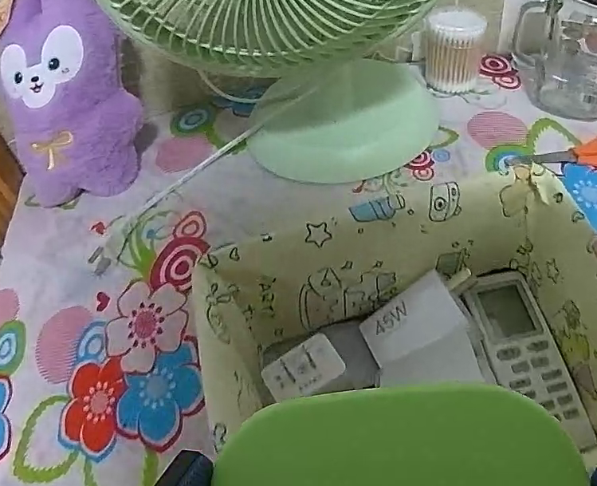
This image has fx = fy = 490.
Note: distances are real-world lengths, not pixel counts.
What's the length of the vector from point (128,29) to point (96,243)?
I get 19.5 centimetres.
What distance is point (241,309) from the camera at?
Estimated at 26.4 centimetres.
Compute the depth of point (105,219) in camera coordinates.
Close to 42.3 centimetres.
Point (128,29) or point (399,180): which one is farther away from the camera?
Point (399,180), I'd say.
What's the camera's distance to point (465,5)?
Point (465,5) sits about 45.7 centimetres away.
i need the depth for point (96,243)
Depth: 40.5 centimetres.
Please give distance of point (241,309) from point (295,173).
Just about 16.9 centimetres.
